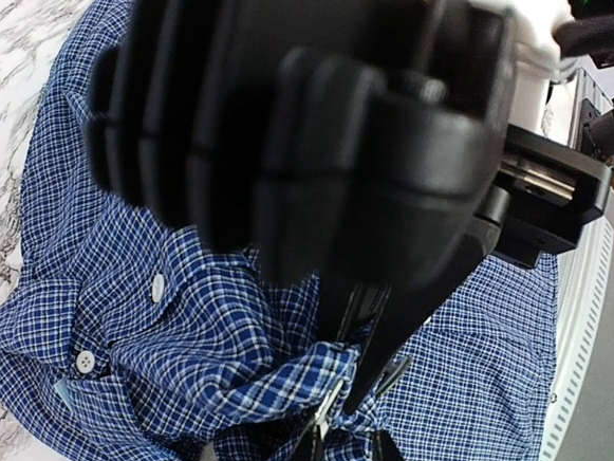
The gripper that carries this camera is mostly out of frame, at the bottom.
(1) how far is the white button at (85, 360) off the gripper centerline, left or right?
Solution: 5.6 inches left.
(2) Are the gripper fingertips closer than 1.1 inches to the garment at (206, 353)? Write 1 for yes and 0 for no.
Solution: 0
(3) Forward distance along the gripper's axis, fingertips to the white button at (85, 360)?
Solution: Around 2.2 inches.
